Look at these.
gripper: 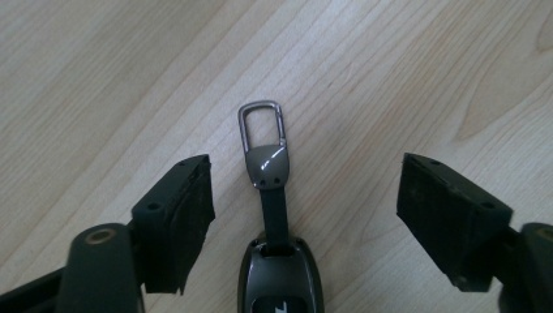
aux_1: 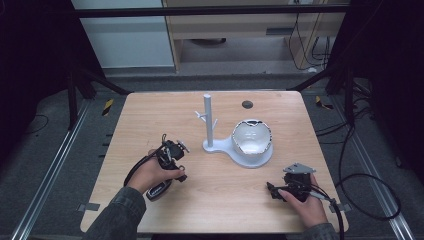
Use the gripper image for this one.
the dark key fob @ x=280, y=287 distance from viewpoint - 129 mm
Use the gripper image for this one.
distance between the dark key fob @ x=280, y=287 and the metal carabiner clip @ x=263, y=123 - 78 mm
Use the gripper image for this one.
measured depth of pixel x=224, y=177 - 145 mm
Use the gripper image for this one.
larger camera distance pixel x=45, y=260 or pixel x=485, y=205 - pixel x=45, y=260
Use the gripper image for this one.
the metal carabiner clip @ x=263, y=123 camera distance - 143 mm
